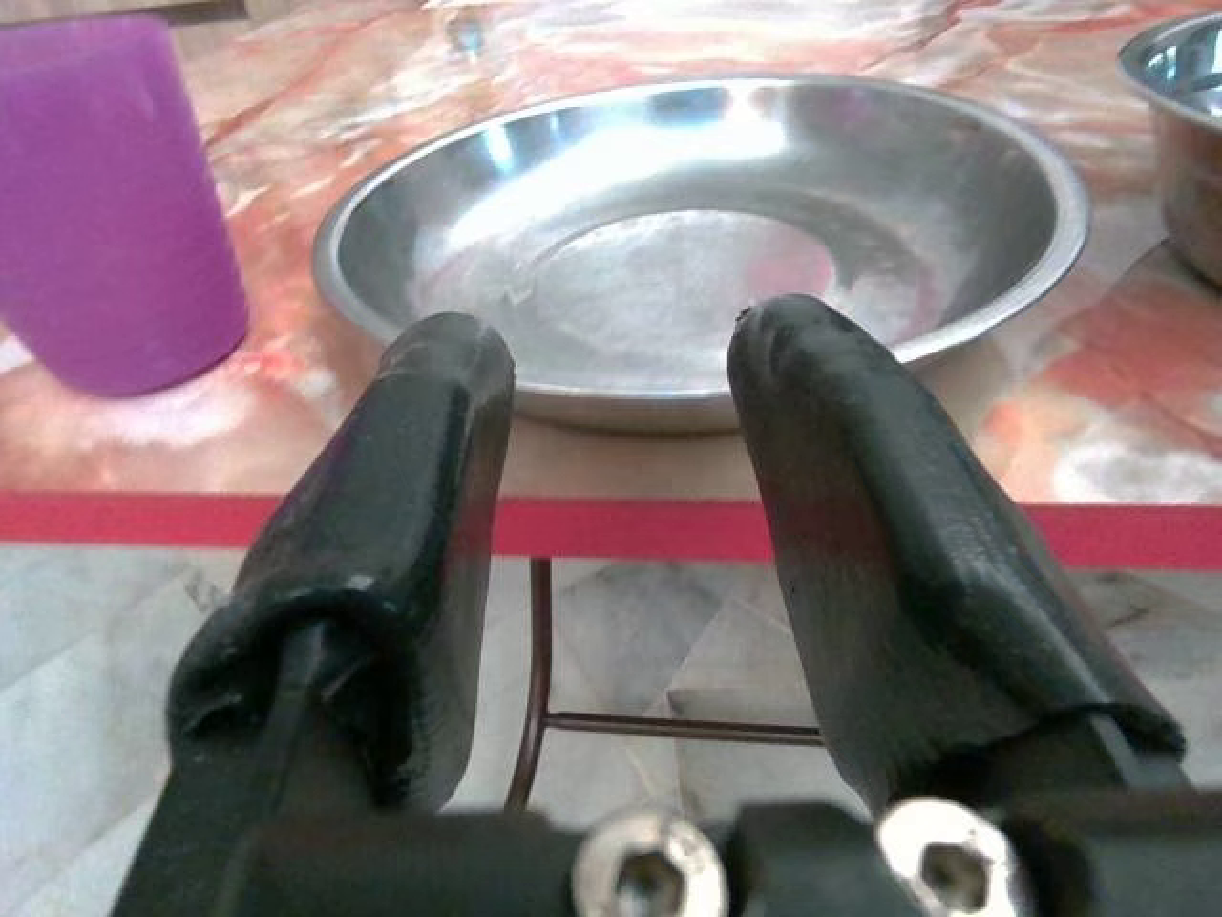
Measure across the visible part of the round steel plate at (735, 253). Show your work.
Real span ≈ 18.6 cm
Endpoints: (314, 269), (1082, 241)
Span in the image = √((1082 − 314)² + (269 − 241)²) = 769 px
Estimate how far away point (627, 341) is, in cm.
20.8
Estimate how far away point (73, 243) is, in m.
0.185
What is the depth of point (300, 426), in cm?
20.0
